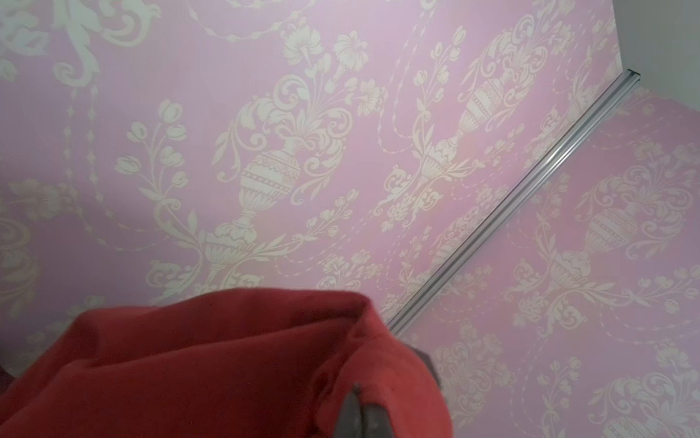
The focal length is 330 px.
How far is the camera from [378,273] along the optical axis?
773 millimetres

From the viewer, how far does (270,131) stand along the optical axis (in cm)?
43.3

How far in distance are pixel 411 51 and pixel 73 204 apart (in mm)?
445

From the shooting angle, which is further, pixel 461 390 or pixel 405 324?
pixel 405 324

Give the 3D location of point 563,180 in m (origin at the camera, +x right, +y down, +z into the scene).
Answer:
(0.518, -0.087, 0.780)

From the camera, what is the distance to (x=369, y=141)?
0.519 m

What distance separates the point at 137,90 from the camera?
0.340 metres

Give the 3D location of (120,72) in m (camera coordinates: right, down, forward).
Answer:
(-0.218, -0.130, 0.326)

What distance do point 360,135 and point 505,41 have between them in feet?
0.905

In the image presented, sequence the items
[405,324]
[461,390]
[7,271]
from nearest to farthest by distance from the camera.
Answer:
[7,271] → [461,390] → [405,324]

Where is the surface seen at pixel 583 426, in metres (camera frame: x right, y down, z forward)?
(0.481, 0.399, 0.658)

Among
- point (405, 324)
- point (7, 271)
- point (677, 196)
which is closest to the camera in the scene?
point (7, 271)

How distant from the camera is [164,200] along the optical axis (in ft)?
1.387

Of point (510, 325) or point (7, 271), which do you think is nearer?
point (7, 271)

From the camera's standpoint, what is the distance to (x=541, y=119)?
2.274 ft

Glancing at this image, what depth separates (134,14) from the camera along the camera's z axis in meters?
0.305

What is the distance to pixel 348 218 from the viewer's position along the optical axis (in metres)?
0.605

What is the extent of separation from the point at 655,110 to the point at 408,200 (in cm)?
57.7

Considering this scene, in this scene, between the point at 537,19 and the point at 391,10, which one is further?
the point at 537,19

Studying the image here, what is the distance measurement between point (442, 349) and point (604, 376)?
14.05 inches

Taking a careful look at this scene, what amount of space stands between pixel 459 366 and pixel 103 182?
0.831 metres

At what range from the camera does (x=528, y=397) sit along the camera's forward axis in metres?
0.734

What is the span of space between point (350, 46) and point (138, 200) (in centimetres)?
31.0
